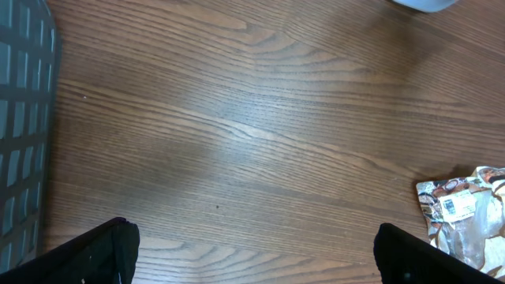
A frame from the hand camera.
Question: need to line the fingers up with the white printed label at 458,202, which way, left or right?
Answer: right

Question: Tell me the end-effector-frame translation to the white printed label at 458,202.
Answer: 304 mm to the right, 174 mm down, 230 mm forward

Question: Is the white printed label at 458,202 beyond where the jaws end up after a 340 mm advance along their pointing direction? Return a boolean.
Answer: false

